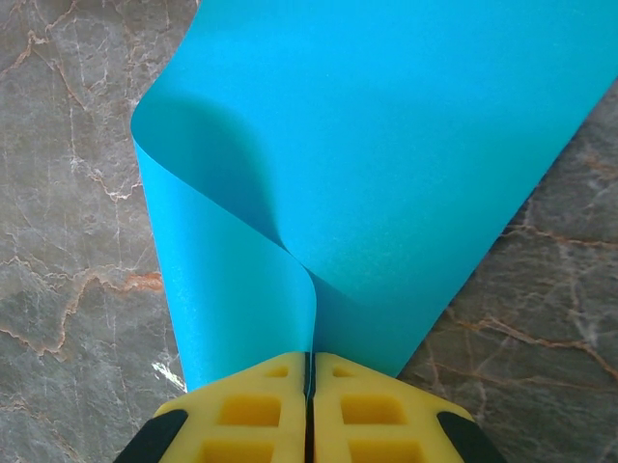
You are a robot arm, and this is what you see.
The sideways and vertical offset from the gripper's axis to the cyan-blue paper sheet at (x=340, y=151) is 0.006 m right and 0.051 m up.
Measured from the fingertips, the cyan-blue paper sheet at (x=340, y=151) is 0.053 m away.
